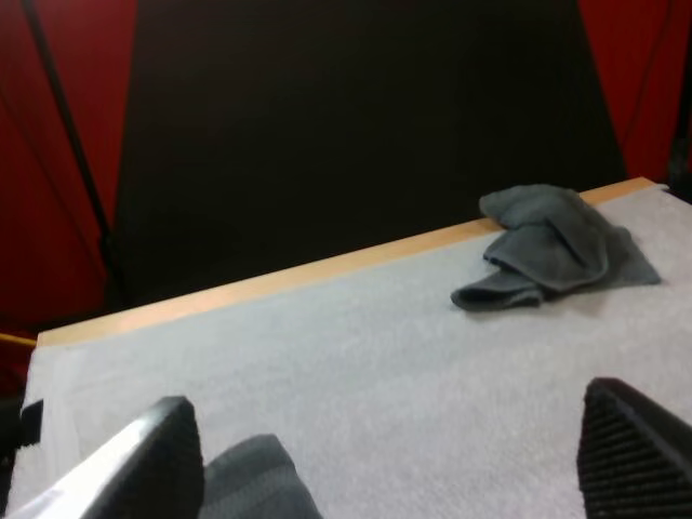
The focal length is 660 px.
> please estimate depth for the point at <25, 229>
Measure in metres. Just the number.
1.410
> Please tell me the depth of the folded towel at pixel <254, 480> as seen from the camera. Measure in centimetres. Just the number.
58.8
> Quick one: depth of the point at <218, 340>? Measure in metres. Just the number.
0.828
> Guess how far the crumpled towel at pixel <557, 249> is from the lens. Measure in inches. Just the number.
33.7
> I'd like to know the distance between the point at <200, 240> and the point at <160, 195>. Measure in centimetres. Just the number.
12.9
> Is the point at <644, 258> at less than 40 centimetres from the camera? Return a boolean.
False
